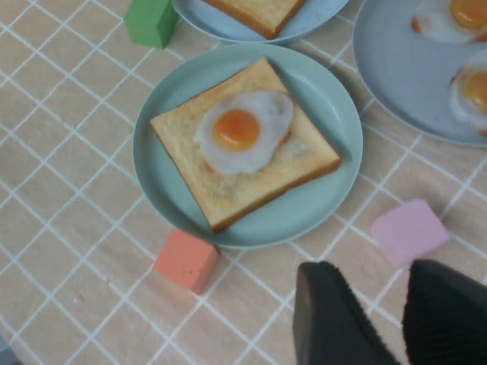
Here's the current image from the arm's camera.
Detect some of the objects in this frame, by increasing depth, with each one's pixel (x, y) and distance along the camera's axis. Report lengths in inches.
- pink block: [409, 231], 13.5 in
- orange block: [188, 261], 14.3 in
- bread slice: [306, 156], 15.5 in
- fried egg: [242, 133], 15.9 in
- light green plate: [320, 94], 16.7 in

